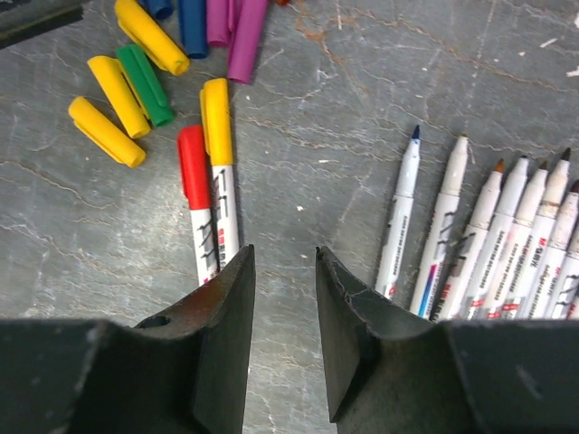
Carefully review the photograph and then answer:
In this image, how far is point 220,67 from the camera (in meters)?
0.18

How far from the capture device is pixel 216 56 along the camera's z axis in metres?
0.18

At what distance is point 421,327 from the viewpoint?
0.07 metres

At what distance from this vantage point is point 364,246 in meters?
0.19

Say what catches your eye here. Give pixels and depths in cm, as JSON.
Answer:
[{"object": "red cap", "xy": [193, 166], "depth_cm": 17.5}, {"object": "yellow cap", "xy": [215, 123], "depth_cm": 17.2}]

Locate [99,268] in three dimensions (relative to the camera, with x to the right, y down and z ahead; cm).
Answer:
(-10.5, 2.8, 19.4)

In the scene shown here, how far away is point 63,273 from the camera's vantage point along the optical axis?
195mm

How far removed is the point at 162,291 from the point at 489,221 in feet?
0.58

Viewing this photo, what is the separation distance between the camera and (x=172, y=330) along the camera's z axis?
0.07 meters

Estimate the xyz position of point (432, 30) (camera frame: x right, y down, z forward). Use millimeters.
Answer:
(71, -93, 173)

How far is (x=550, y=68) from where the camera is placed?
0.568 ft

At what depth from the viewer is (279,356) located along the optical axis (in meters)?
0.20

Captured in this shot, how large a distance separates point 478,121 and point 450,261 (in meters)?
0.07

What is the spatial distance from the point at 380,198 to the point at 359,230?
0.065 ft

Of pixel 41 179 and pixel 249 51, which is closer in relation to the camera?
pixel 249 51

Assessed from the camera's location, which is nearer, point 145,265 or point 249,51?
point 249,51

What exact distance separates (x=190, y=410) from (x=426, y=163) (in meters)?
0.16
